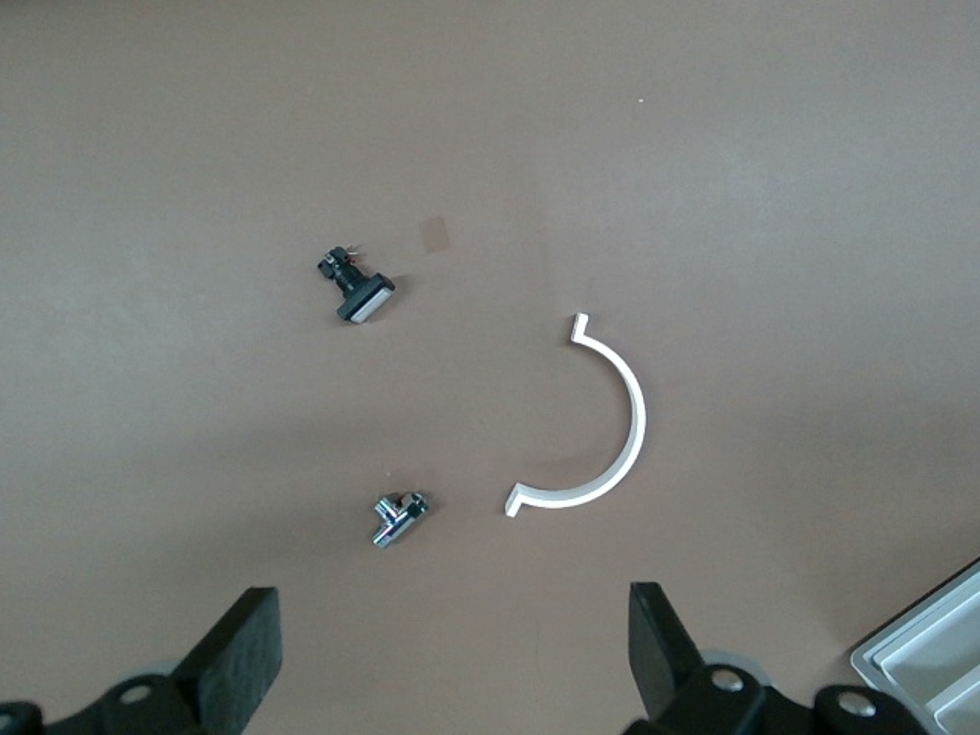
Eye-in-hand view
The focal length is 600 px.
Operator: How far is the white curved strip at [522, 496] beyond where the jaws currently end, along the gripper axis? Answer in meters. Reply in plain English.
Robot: Measured along the approach axis, the fingertips are short of the white curved strip at [522, 496] by 0.371 m.
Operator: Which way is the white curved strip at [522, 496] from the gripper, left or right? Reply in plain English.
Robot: The side of the gripper that the white curved strip at [522, 496] is on is the right.
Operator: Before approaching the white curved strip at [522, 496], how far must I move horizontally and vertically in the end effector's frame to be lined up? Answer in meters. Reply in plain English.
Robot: The in-plane displacement from the gripper axis to the white curved strip at [522, 496] amounts to 0.035 m to the right and 0.082 m down.
